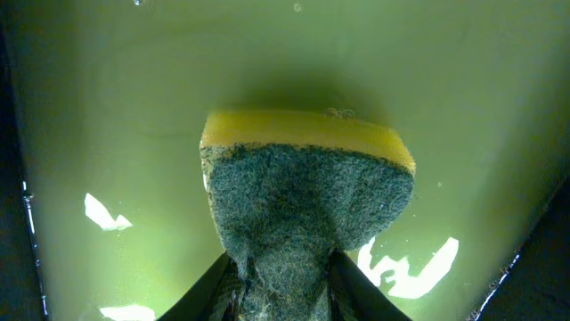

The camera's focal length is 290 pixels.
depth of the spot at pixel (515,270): 10.7 centimeters
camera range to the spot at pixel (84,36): 7.9 centimeters
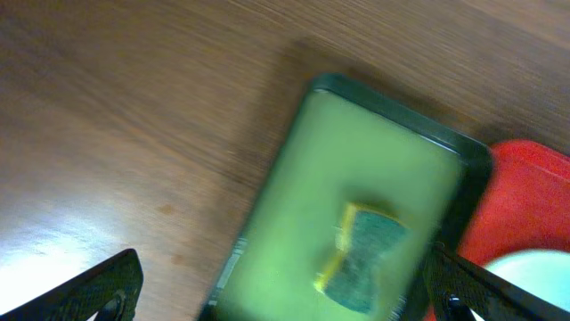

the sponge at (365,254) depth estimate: 26.6 centimeters
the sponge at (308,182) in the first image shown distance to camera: 7.1 centimeters
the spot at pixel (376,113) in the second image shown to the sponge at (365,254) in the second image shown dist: 13.7 centimeters
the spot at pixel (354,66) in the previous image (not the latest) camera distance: 8.3 centimeters
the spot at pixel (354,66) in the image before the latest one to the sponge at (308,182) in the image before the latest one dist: 3.7 centimeters
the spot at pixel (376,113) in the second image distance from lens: 29.1 centimeters
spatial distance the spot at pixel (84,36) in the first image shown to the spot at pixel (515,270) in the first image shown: 16.3 centimeters
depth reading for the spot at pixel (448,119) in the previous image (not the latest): 8.9 centimeters
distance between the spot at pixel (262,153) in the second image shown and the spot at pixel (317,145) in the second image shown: 5.6 centimeters
